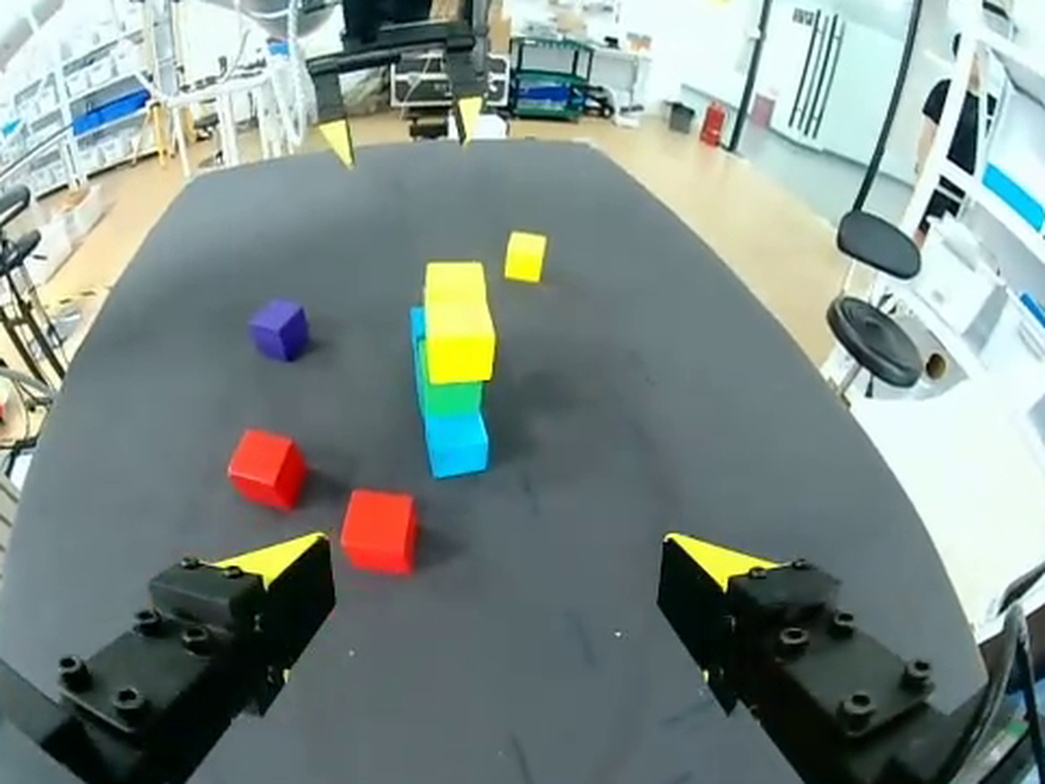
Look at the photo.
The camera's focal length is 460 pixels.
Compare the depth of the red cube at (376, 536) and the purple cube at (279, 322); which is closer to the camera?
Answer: the red cube
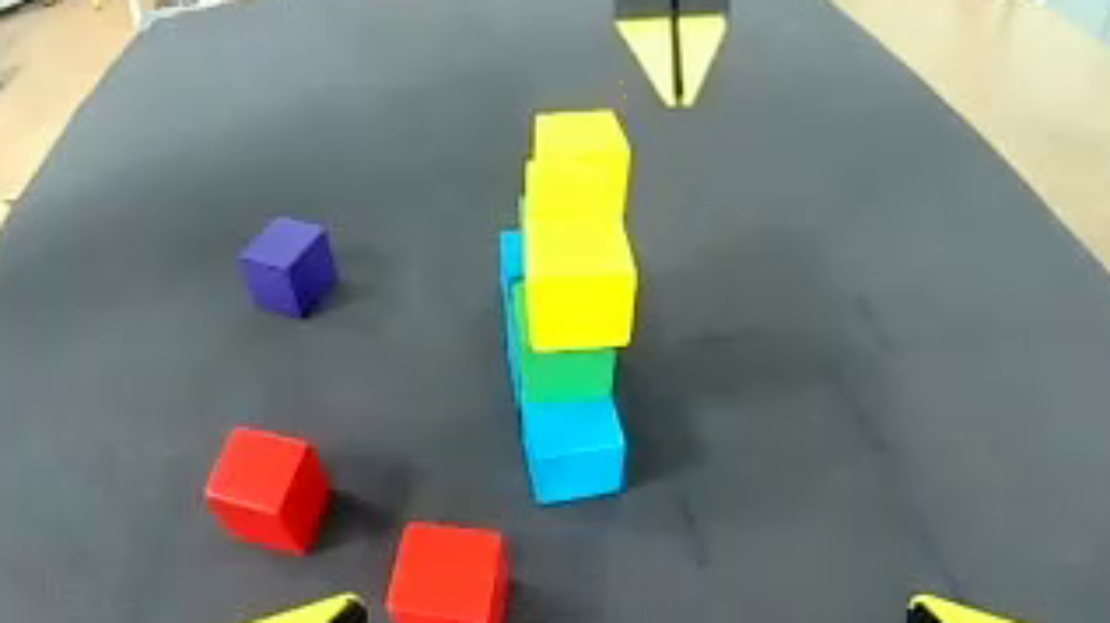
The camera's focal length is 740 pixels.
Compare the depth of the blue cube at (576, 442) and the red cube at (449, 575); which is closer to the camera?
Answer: the red cube
